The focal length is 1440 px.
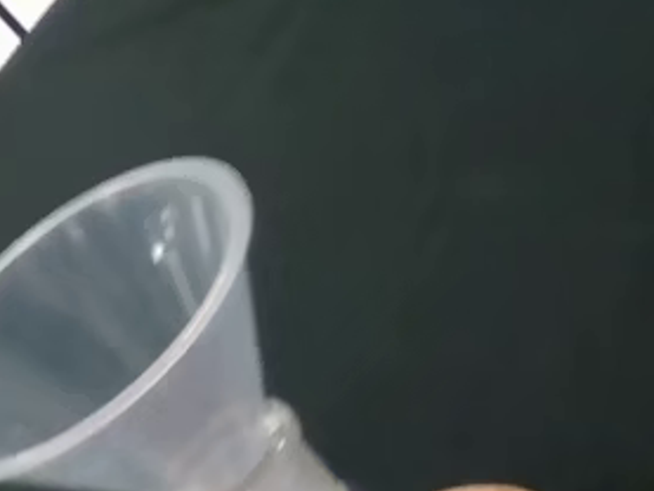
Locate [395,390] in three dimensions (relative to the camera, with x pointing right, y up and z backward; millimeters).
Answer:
(18, -39, -386)

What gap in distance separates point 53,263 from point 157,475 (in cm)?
4.7

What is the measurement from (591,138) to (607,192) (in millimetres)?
30

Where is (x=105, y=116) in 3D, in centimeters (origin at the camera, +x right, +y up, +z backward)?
(-9.8, 5.8, -65.8)

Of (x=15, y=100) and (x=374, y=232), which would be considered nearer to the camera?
(x=374, y=232)

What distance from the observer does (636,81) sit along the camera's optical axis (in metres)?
0.42

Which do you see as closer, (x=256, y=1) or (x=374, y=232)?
(x=374, y=232)

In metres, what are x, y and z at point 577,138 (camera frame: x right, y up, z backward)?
(0.074, 0.032, -0.421)

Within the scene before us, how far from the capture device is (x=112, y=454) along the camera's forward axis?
0.21m

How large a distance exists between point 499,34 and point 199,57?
18.7cm

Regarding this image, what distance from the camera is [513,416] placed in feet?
1.15

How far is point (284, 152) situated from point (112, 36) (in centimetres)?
23.4

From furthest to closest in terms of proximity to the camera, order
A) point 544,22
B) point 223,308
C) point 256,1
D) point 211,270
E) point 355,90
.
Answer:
point 256,1 → point 355,90 → point 544,22 → point 211,270 → point 223,308

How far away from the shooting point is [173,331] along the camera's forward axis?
0.24 m

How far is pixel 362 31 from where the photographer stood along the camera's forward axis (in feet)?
1.85

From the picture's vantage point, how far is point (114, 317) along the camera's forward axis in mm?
249

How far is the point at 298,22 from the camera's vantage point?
607 mm

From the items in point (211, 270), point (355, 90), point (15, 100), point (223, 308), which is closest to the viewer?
point (223, 308)

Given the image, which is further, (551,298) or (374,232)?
(374,232)

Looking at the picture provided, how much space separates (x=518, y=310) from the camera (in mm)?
379

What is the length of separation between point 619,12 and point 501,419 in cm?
16.8

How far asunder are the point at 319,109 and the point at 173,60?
0.472ft

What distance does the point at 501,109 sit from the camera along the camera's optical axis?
0.46 metres
